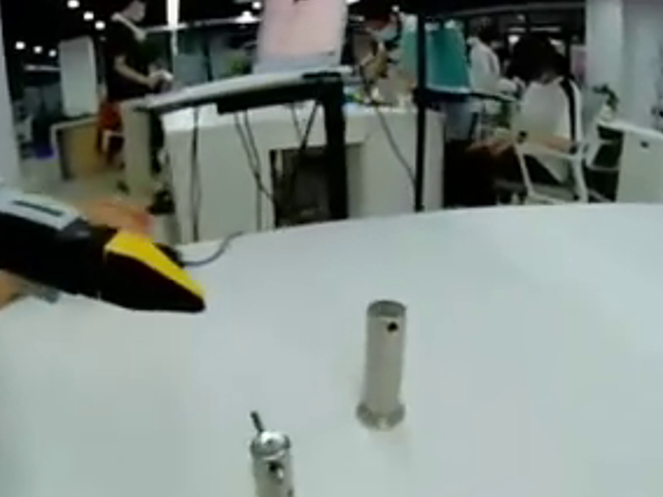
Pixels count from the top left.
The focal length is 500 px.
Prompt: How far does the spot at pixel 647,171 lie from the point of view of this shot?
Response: 288.0 centimetres.

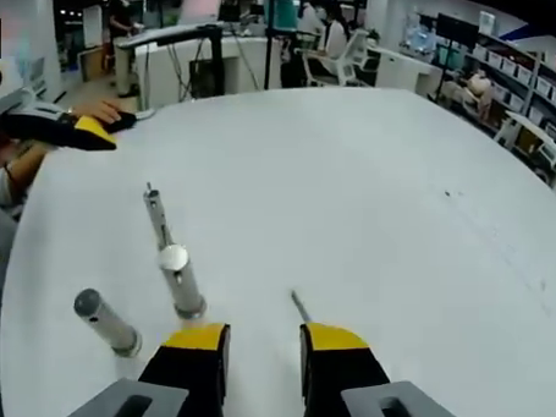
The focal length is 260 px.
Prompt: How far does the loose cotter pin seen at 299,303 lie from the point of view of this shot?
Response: 19.4 centimetres.

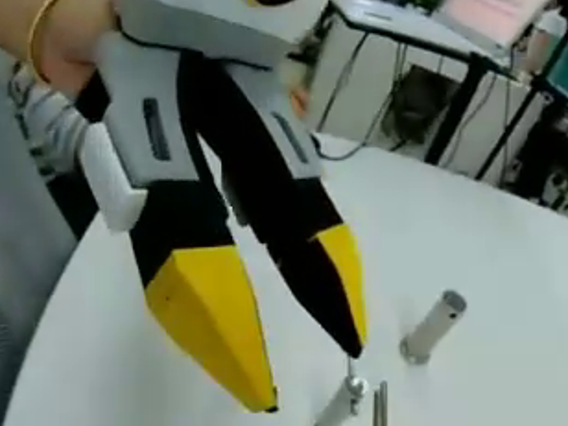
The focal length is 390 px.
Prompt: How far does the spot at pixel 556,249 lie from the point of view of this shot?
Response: 45.8 centimetres.

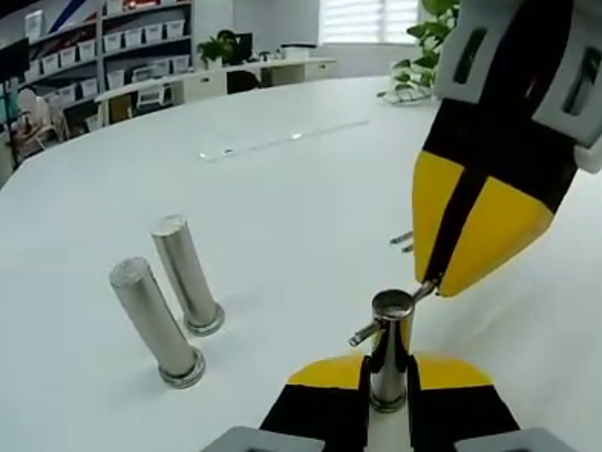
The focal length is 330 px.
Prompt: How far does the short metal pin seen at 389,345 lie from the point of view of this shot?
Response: 10.0 centimetres.

